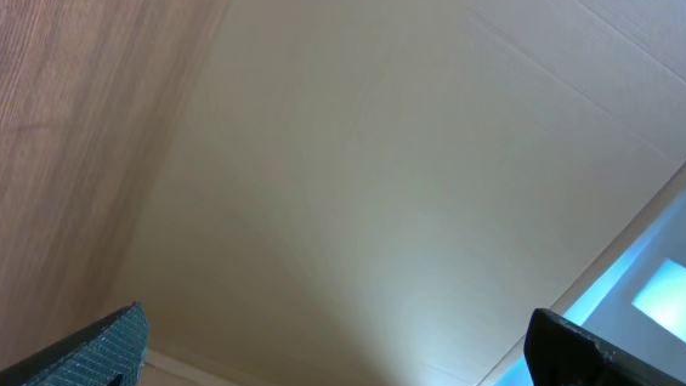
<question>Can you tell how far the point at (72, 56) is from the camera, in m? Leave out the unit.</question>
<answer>0.259</answer>
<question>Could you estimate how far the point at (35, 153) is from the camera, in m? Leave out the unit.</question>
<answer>0.273</answer>
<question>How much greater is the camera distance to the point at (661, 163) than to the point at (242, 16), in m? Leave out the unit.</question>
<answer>0.110</answer>
